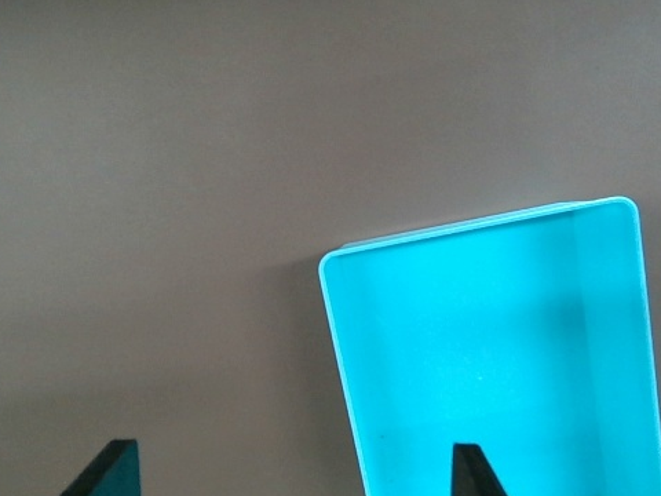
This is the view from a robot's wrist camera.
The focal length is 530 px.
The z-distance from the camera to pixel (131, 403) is 53.7 cm.
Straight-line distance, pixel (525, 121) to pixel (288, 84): 21.7 cm.
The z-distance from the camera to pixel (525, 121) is 48.1 cm.
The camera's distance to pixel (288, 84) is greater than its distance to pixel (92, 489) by 36.7 cm.
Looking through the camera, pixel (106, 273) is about 52.0 cm away.
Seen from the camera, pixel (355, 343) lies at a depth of 51.1 cm.
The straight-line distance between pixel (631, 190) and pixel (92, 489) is 50.3 cm.
